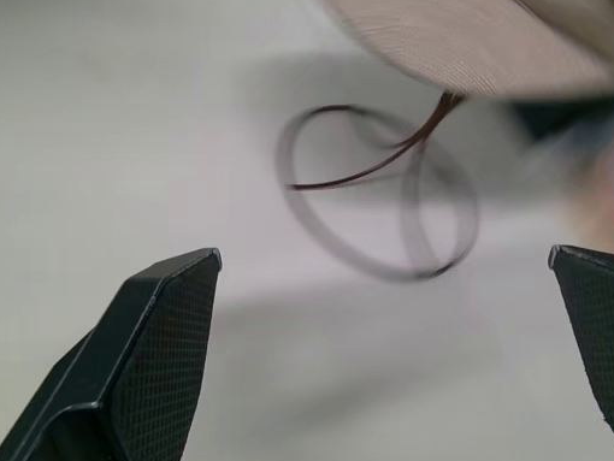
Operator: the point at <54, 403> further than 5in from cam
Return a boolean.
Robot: False
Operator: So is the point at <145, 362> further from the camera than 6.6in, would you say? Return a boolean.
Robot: False
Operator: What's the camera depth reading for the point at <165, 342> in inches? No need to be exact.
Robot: 3
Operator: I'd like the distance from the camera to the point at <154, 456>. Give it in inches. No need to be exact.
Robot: 3
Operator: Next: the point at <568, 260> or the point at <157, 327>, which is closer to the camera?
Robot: point at <157, 327>
